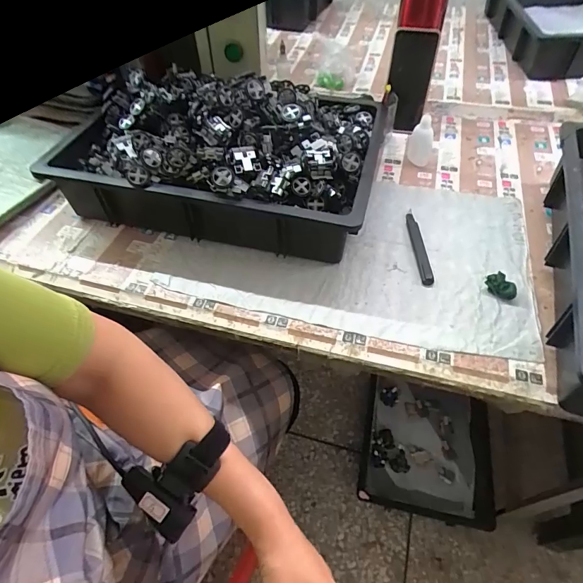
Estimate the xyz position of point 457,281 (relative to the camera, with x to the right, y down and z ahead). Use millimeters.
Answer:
(216, -12, 519)

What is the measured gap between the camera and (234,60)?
2.205ft

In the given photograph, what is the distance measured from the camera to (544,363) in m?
0.446

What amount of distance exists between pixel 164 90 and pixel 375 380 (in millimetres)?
923

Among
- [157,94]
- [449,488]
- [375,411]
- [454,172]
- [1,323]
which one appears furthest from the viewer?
[375,411]

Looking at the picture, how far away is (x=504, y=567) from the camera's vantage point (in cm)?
89.4

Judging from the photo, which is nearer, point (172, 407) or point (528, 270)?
point (172, 407)

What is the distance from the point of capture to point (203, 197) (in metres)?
0.497

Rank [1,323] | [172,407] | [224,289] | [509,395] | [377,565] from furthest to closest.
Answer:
[377,565], [224,289], [509,395], [172,407], [1,323]

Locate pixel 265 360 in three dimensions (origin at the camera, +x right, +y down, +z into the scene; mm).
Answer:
(-39, 101, 587)

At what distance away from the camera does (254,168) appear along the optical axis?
507 mm

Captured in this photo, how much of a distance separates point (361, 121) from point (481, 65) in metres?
0.473

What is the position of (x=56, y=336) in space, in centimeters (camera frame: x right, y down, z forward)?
(-17.4, 3.3, 29.6)

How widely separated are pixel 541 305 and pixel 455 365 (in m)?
0.145

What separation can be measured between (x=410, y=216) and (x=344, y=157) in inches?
5.95

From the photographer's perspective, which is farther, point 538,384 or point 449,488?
point 449,488

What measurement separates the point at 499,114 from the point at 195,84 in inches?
22.94

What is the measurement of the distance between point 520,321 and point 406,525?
71.2 centimetres

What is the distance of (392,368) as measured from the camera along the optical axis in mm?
457

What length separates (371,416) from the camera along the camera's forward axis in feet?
3.700

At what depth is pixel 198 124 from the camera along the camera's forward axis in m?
0.535

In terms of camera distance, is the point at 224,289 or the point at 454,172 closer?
the point at 224,289

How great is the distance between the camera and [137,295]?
20.35 inches
